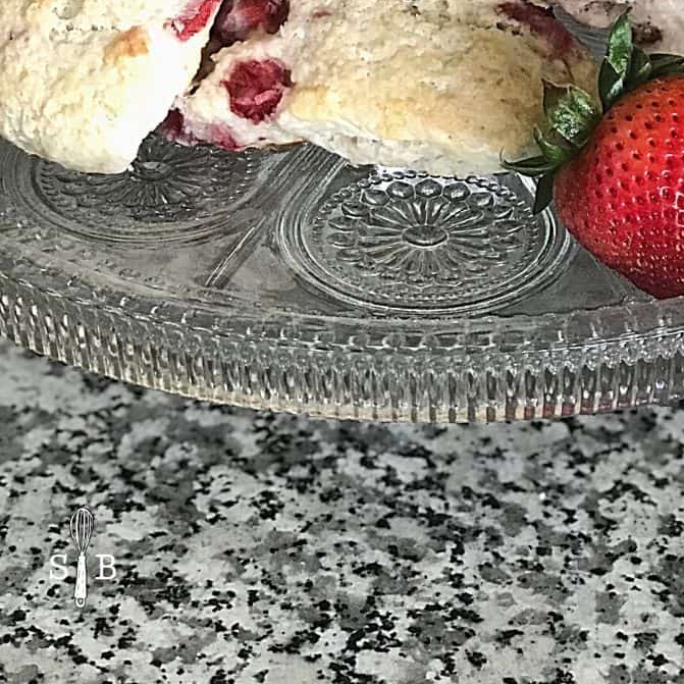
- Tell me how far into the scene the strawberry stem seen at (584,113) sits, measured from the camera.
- 48.7 centimetres
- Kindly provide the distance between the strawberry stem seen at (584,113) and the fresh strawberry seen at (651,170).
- 2.1 centimetres
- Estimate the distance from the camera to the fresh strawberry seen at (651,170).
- 47.2 centimetres
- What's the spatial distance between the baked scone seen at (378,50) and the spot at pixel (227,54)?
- 3.0 centimetres
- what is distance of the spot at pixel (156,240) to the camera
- 49.7 centimetres
